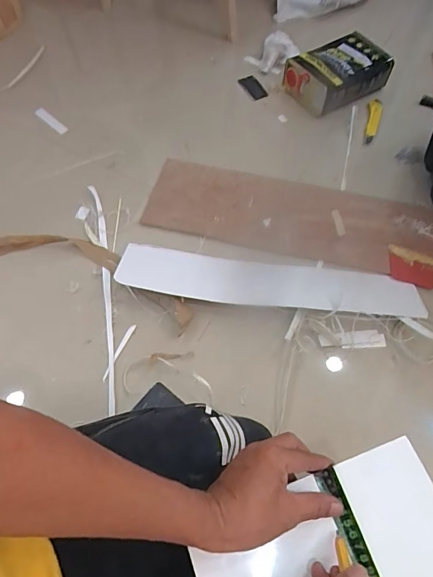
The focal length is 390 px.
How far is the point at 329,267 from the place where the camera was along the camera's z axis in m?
0.840

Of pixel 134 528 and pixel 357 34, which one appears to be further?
pixel 357 34

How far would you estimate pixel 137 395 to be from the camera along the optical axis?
0.705 meters

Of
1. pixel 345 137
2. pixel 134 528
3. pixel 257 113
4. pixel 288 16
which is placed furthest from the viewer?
pixel 288 16

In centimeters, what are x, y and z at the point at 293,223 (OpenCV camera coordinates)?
(17.0, -14.4, 87.4)

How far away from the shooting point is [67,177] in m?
0.941

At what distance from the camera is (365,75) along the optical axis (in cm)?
101.5

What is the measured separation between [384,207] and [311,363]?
419mm

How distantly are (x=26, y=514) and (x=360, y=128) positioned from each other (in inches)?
42.86

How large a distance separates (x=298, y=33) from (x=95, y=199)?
913mm

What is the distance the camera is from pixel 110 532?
305 millimetres

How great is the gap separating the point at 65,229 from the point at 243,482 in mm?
715

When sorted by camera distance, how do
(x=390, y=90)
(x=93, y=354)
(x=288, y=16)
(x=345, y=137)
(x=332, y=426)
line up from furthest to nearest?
(x=390, y=90) > (x=288, y=16) > (x=345, y=137) > (x=93, y=354) > (x=332, y=426)

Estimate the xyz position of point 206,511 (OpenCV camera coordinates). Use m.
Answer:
(-0.008, 0.189, 0.334)

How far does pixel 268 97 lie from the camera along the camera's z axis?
1.090 m

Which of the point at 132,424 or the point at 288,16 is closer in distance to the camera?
the point at 132,424

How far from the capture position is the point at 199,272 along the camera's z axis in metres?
0.860

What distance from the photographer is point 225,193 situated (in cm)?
91.6

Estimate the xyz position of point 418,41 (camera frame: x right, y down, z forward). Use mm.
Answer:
(747, -913, 1458)

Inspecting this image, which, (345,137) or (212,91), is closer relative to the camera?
(345,137)

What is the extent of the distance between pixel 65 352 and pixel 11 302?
17.0 cm

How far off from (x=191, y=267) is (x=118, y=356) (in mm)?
244

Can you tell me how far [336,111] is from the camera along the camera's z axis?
105.8 centimetres
